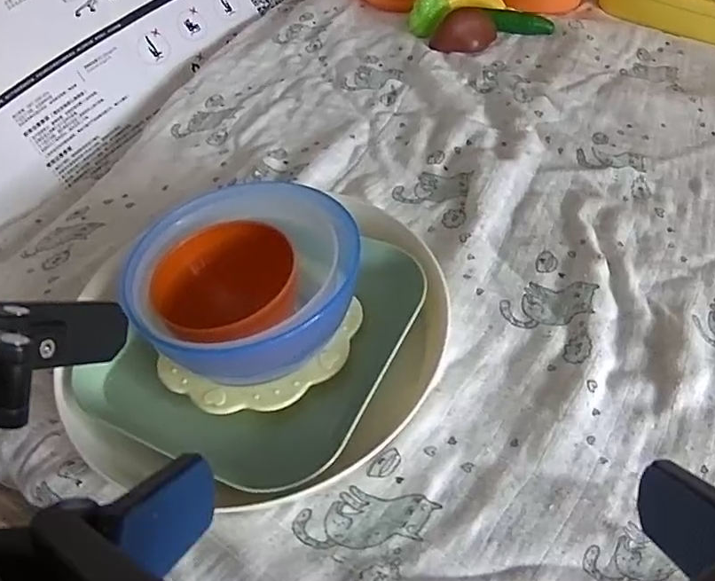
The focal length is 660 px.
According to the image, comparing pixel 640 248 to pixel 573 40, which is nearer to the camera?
pixel 640 248

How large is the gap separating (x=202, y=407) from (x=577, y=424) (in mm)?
158

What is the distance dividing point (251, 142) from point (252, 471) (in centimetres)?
24.3

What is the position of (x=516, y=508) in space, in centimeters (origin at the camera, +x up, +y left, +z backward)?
(-8.4, -6.0, -23.8)

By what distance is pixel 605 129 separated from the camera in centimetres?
40.2

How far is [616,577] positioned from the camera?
0.213m

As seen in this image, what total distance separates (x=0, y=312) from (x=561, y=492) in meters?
0.206

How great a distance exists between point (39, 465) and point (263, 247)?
147 millimetres

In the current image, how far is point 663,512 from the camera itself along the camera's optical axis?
0.360 ft

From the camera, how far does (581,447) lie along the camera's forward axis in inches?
9.94

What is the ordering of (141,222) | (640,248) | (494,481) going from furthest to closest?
1. (141,222)
2. (640,248)
3. (494,481)

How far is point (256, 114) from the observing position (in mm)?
453

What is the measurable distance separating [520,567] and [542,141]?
0.873ft

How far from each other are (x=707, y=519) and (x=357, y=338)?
8.16 inches

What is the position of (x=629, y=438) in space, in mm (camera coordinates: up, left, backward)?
(-62, -113, -255)

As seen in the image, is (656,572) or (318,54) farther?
(318,54)

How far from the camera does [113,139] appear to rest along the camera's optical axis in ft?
1.641

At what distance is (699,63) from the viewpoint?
449 millimetres

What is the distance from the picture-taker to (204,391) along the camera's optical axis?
0.277 metres

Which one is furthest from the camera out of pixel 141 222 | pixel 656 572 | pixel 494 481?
pixel 141 222

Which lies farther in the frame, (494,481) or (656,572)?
(494,481)

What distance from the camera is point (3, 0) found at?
17.76 inches

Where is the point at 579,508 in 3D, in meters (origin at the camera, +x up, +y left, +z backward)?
(-0.084, -0.085, -0.234)
